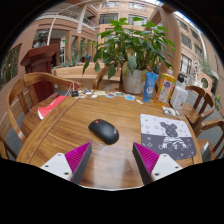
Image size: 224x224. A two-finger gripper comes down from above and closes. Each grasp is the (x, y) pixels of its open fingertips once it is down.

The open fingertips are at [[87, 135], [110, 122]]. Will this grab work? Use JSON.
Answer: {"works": true}

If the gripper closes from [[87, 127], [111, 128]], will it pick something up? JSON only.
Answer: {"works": false, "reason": "finger_hits_object"}

